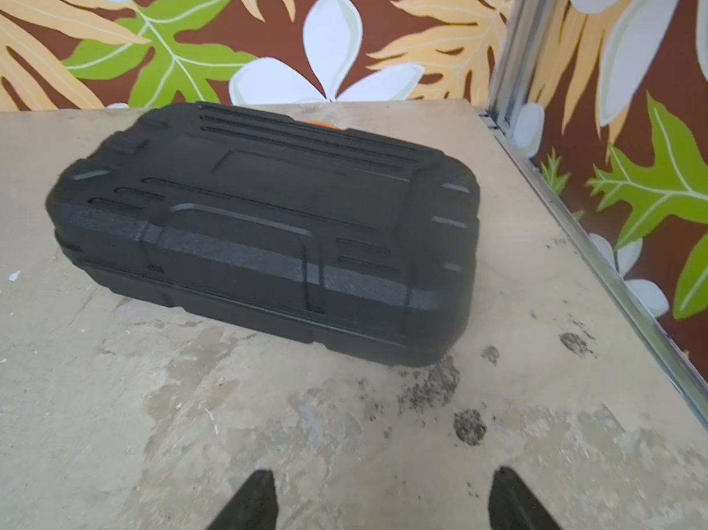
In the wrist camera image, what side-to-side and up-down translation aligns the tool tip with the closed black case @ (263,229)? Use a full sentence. Before approaching the closed black case, the arm must first move 0.064 metres left and 0.017 metres up.
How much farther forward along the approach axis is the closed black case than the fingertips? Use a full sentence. Only counting the approach direction, the closed black case is forward of the fingertip plane by 0.127 metres.
